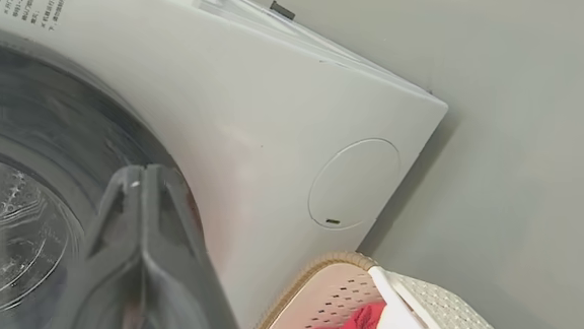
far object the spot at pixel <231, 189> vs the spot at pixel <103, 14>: The spot at pixel <231, 189>
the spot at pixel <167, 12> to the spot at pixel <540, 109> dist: 352mm
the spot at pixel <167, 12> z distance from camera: 374mm
